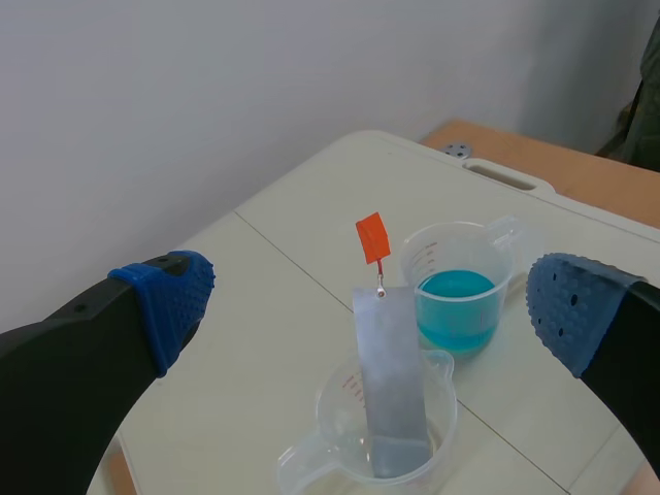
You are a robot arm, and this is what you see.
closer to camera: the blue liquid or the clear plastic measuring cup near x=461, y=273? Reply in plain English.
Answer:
For the blue liquid versus the clear plastic measuring cup near x=461, y=273, closer to the camera is the blue liquid.
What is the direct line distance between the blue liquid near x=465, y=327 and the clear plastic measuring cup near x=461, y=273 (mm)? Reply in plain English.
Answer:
Going straight from the blue liquid near x=465, y=327 to the clear plastic measuring cup near x=461, y=273 covers 67 mm.
